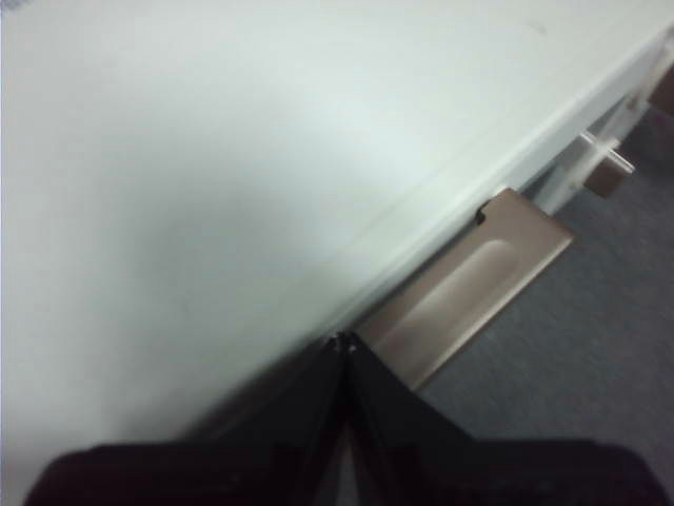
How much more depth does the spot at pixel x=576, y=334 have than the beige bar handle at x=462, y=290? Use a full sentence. Behind the beige bar handle at x=462, y=290, at a greater camera distance, sits the spot at pixel x=576, y=334, by 18.8 centimeters.
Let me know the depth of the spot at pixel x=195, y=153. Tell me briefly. The depth of the spot at pixel x=195, y=153 is 14.9 centimeters.
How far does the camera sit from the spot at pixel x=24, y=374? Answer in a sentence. The distance from the camera to the spot at pixel x=24, y=374 comes out to 12.9 centimeters.
